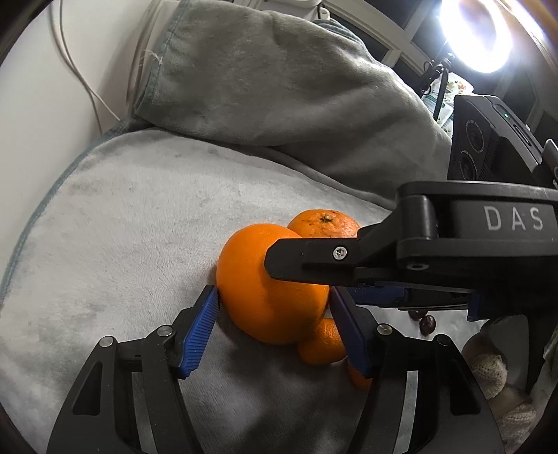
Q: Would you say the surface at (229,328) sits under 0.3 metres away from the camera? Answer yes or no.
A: yes
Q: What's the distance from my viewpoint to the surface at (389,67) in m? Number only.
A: 0.221
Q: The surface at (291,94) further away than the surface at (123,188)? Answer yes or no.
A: yes
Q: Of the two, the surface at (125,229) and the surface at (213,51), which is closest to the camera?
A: surface at (125,229)
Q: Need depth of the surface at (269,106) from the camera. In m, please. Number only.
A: 0.226
